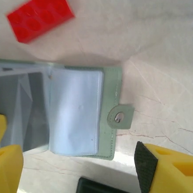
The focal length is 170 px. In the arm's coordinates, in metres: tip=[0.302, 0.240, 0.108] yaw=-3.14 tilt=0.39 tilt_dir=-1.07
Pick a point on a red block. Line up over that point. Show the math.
Red block: pixel (40, 12)
Spot straight below the gripper: (95, 111)
Offset right in the picture ~ -0.054 m
Offset up in the picture ~ 0.100 m
Picture right, in the arm's axes = (cos(yaw), sin(yaw)) = (cos(-3.14), sin(-3.14)) = (-1.000, -0.002)
Picture up, in the arm's axes = (-sin(yaw), cos(yaw)) = (0.002, -1.000)
Move = offset right * picture right + offset up * picture up = -0.054 * (-1.000, -0.002) + 0.100 * (0.002, -1.000) = (0.054, -0.100) m
New position = tip + move = (0.302, 0.240) + (0.054, -0.100) = (0.356, 0.140) m
Distance to move = sqrt(0.054**2 + (-0.100)**2) = 0.114 m
Lined up before moving (within 0.02 m)? 0.114 >= 0.02, so no
